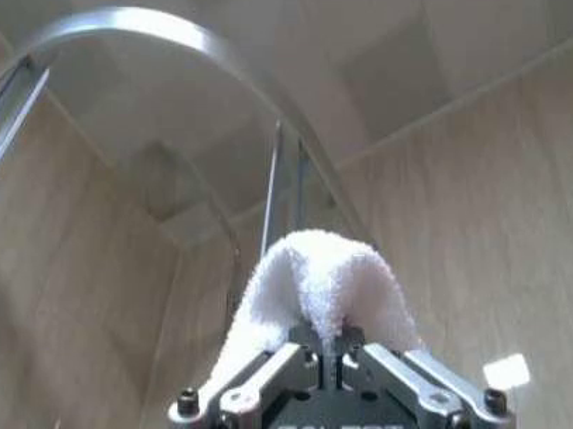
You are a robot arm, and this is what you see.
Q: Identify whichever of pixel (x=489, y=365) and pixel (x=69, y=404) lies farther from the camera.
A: pixel (x=69, y=404)
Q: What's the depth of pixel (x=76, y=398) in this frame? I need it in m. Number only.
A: 1.41
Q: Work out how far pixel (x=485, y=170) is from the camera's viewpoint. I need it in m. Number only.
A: 1.32
